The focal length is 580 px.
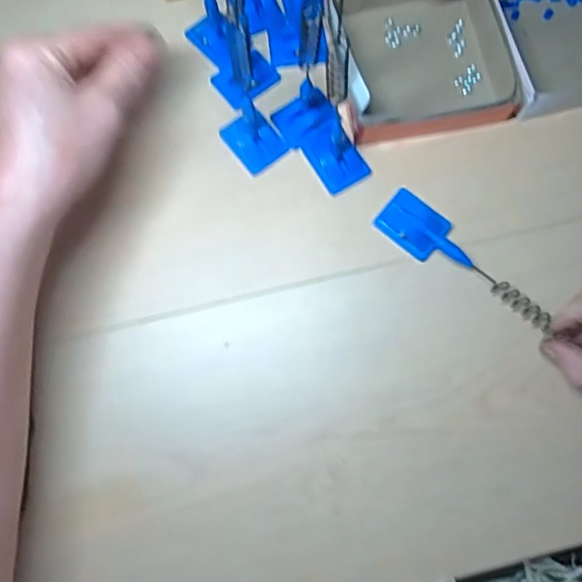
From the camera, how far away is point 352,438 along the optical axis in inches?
15.22

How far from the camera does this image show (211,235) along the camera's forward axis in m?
0.409

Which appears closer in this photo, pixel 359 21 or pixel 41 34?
pixel 41 34

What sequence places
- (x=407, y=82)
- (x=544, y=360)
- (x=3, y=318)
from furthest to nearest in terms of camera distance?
(x=407, y=82)
(x=544, y=360)
(x=3, y=318)

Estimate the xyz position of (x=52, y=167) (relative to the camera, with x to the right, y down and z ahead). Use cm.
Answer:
(-12.2, -6.4, 29.3)

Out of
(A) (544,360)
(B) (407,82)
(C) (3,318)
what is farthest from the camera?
(B) (407,82)

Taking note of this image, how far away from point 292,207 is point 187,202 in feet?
0.248

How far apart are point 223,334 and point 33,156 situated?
0.542 ft

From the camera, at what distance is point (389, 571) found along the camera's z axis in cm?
37.9

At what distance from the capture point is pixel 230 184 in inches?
16.40

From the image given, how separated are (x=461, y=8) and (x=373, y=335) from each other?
265 millimetres

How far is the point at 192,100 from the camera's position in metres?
0.423

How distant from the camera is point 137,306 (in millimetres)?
392

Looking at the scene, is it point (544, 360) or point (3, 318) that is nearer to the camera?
point (3, 318)

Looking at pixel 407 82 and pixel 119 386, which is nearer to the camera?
pixel 119 386

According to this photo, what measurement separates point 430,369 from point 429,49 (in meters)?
0.240

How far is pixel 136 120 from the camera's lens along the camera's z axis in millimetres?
421

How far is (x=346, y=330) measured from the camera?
0.398 metres

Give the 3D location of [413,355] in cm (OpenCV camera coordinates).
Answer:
(8.3, 4.2, 39.8)

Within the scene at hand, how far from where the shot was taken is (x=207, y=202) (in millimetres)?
414

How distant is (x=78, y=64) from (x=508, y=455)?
357mm

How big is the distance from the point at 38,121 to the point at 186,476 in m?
0.230

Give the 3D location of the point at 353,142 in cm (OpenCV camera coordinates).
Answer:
(4.5, -10.8, 41.1)
